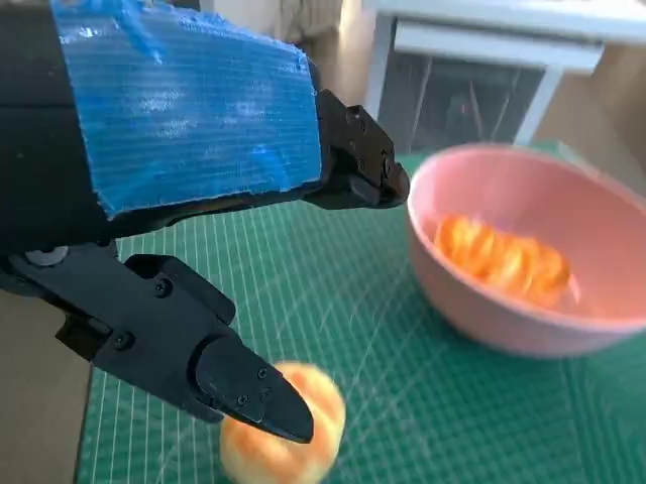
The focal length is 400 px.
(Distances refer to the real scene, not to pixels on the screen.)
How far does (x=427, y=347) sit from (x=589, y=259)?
0.525 feet

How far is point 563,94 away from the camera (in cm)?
233.1

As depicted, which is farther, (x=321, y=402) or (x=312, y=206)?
(x=312, y=206)

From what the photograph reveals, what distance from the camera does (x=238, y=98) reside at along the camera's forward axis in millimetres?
67

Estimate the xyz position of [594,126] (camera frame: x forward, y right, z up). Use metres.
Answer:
(2.080, 1.446, 0.628)

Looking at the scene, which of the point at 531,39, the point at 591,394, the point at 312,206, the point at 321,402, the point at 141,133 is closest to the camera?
the point at 141,133

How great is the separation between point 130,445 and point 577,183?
0.41 m

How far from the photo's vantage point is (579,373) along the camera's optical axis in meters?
0.31

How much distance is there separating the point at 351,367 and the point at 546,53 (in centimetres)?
107.4

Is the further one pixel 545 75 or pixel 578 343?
pixel 545 75

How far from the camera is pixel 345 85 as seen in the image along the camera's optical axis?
1.98m

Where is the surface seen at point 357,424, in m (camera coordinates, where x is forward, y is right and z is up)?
(0.268, 0.025, -0.122)

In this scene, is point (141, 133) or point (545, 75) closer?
point (141, 133)

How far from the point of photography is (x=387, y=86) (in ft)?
4.19

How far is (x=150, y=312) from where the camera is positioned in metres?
0.08

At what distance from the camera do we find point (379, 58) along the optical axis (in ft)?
3.80

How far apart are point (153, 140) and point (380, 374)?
0.890ft

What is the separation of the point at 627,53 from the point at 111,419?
373.0 centimetres

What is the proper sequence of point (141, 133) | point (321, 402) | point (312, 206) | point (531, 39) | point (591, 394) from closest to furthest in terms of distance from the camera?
point (141, 133)
point (321, 402)
point (591, 394)
point (312, 206)
point (531, 39)

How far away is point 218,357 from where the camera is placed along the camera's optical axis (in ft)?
0.29

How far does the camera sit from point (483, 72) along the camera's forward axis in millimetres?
1183

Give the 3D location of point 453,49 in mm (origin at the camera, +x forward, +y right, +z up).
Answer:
(1057, 355, 524)

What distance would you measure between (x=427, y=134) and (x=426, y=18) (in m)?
0.42
